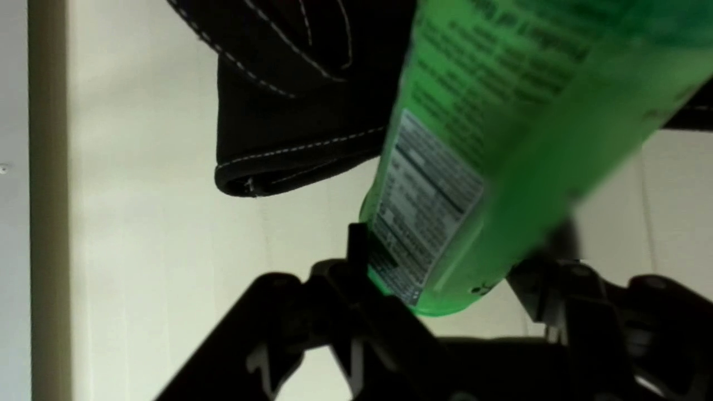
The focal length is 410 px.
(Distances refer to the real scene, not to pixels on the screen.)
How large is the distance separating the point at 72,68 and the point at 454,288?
72.5cm

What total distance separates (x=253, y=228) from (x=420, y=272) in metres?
0.34

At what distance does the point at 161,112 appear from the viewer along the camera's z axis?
0.53 meters

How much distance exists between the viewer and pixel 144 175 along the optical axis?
53.3cm

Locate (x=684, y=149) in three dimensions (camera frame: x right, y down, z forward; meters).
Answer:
(0.219, -0.036, 0.276)

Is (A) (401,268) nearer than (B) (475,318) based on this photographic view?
Yes

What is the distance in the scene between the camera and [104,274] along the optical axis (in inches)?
21.83

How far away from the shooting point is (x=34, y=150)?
57.8cm

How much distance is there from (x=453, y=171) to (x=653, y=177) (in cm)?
26.1

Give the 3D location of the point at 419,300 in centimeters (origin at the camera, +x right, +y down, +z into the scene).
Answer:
(2.1, 3.4, 14.0)

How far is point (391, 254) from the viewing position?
0.14 metres

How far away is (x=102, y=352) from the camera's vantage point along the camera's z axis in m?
0.55

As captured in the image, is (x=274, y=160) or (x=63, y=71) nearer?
(x=274, y=160)

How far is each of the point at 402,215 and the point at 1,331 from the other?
64.4cm

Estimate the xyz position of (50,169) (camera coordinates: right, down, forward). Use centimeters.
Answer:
(-45.9, -4.9, 60.8)

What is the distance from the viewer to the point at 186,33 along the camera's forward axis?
1.686 feet

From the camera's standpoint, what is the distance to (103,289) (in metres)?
0.55

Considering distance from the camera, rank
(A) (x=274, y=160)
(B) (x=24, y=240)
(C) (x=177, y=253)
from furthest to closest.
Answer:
(B) (x=24, y=240)
(C) (x=177, y=253)
(A) (x=274, y=160)

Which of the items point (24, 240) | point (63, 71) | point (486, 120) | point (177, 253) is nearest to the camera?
point (486, 120)

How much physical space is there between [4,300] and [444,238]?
651 millimetres

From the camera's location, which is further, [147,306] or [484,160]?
[147,306]

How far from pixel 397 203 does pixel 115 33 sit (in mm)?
635

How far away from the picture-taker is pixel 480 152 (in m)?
0.09
